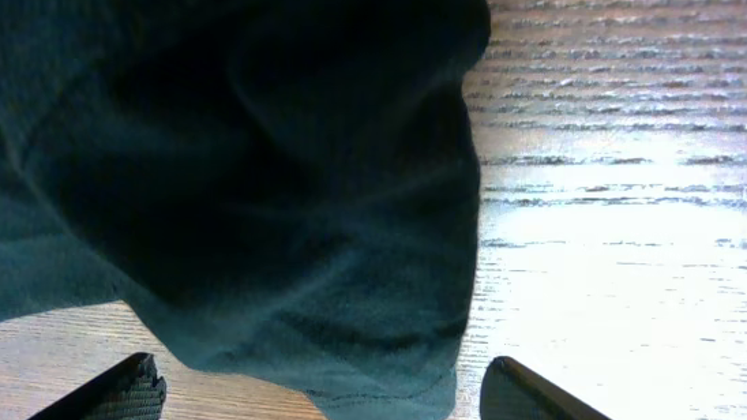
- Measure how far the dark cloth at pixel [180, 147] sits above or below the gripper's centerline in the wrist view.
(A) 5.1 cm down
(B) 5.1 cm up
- (B)
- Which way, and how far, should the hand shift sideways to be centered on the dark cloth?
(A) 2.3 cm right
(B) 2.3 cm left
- (B)
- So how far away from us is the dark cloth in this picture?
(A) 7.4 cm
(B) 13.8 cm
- (A)
